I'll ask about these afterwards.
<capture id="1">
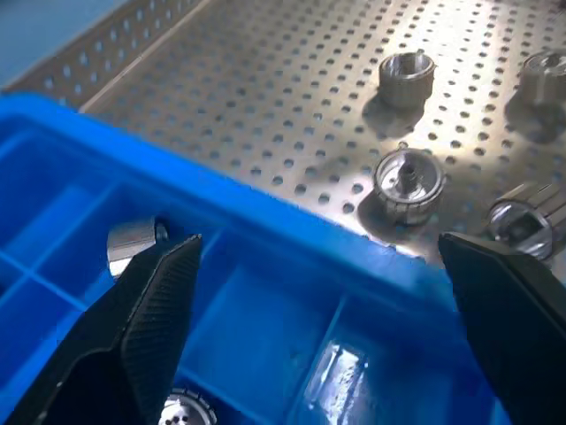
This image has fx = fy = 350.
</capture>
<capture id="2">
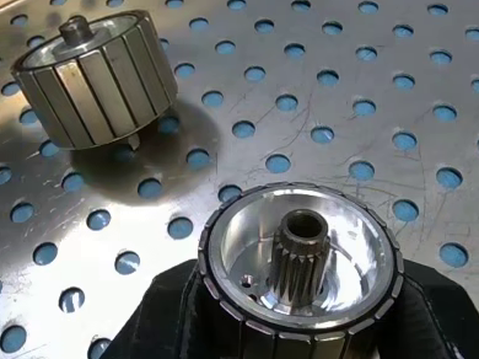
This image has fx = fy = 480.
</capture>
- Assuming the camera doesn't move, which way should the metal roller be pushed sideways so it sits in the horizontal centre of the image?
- Right.
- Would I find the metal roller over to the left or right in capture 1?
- Right.
